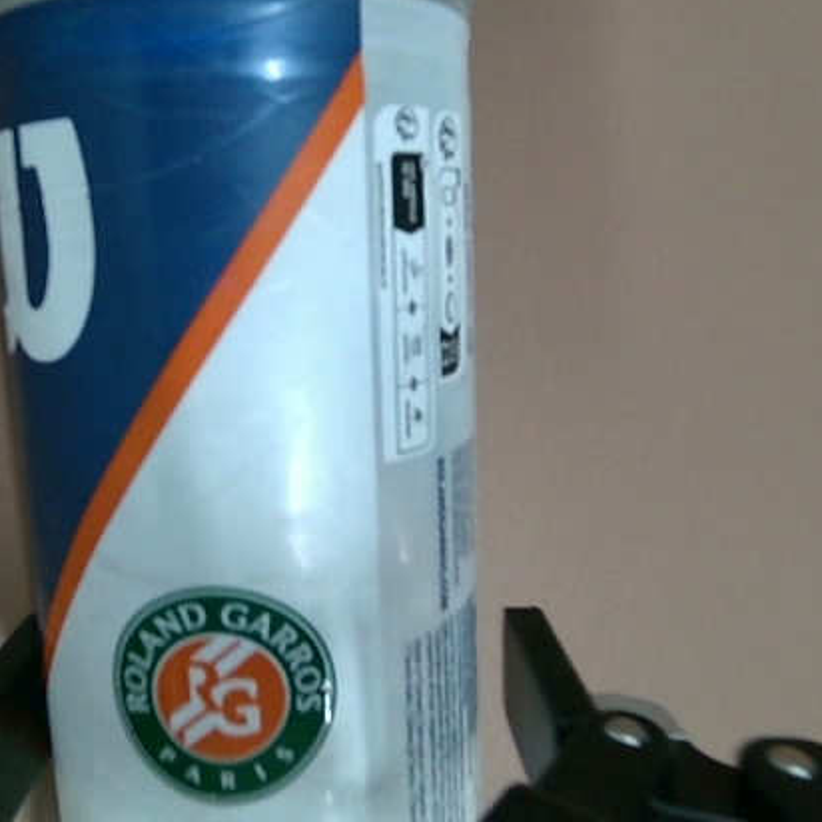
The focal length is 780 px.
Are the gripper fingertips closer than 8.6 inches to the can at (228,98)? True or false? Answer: true
